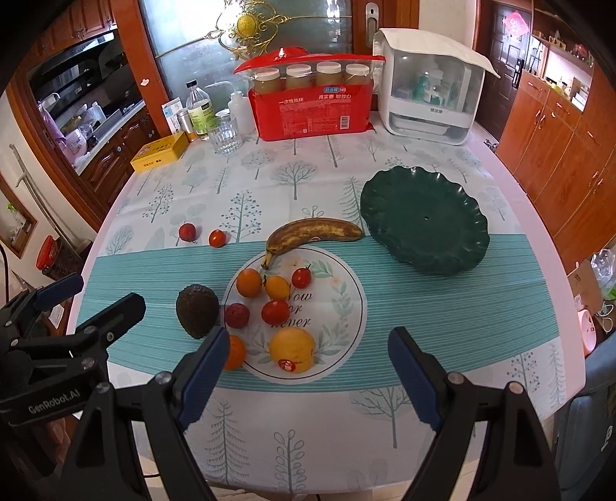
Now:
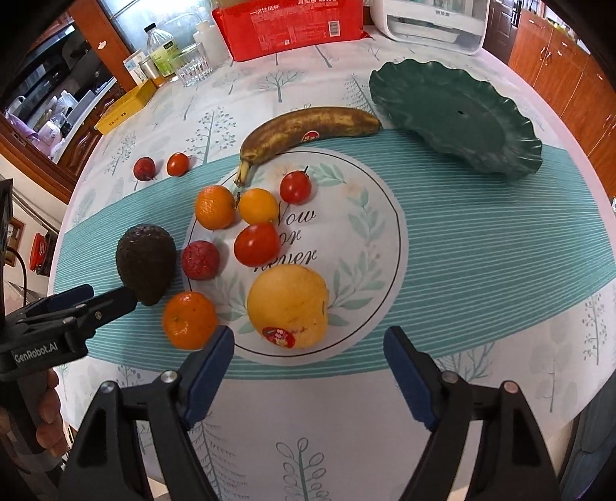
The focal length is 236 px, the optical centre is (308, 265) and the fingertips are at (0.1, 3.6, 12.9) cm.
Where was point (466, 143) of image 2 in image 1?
[423, 246]
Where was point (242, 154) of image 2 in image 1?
[268, 247]
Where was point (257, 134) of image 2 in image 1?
[279, 234]
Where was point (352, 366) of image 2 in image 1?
[326, 387]
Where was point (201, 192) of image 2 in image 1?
[242, 272]
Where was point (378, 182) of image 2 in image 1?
[354, 277]
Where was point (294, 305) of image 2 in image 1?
[296, 349]
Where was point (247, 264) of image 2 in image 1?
[268, 323]
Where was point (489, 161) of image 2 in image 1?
[435, 262]
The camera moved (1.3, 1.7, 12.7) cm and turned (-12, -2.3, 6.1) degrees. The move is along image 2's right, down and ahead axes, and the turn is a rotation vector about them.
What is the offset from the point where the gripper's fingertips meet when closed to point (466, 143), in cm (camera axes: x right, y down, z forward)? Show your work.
Match in image 1: (423, 246)
Lens distortion: too large to triangulate
Estimated depth: about 18.9 cm
Right of the camera: about 17.2 cm
Down from the camera: about -13.3 cm
From the fingertips = (right, down, depth) - fingertips = (17.2, -13.3, 18.9) - (0.1, 3.6, 12.9) = (17.1, -16.9, 6.0) cm
Between the fingers? no
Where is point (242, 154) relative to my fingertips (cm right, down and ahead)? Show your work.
Match in image 1: (268, 247)
Lens distortion: too large to triangulate
Estimated depth: about 20.6 cm
Right of the camera: about -6.5 cm
Down from the camera: about -10.8 cm
From the fingertips = (right, down, depth) - fingertips = (-6.5, -10.8, 20.6) - (0.1, 3.6, 12.9) = (-6.6, -14.4, 7.7) cm
Between the fingers? no
